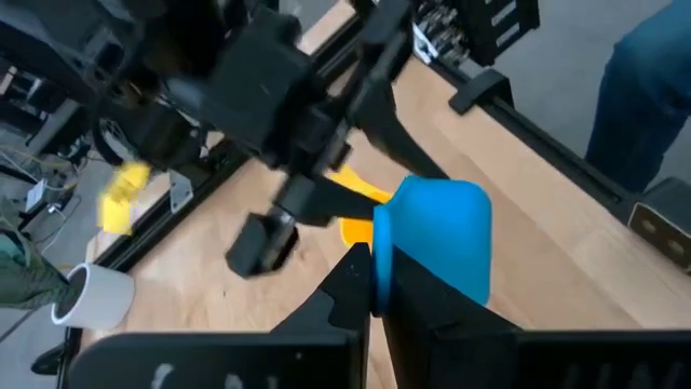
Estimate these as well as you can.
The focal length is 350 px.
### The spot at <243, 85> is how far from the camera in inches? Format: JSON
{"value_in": 6.3}

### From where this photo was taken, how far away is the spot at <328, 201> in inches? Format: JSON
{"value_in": 7.8}

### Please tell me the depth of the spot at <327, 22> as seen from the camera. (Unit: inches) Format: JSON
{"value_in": 23.6}

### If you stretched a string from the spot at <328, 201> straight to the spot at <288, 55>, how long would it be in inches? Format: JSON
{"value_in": 3.1}

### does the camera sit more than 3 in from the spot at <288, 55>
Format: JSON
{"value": true}

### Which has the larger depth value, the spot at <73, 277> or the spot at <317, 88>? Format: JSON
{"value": "spot at <73, 277>"}

